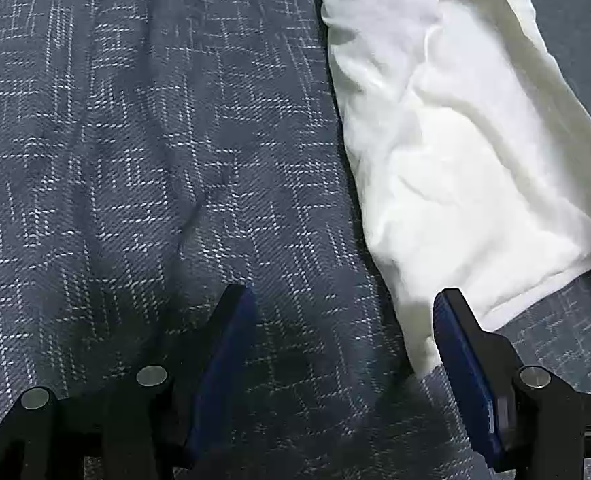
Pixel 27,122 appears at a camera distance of 109 mm.
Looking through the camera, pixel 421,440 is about 137 mm away.
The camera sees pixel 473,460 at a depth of 137 mm.
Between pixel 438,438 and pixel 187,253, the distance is 113 mm.
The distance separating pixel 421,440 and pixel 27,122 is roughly 173 mm.
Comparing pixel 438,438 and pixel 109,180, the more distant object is pixel 438,438.
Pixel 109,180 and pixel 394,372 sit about 117 mm from each other.
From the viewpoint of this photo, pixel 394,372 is 145 mm away.
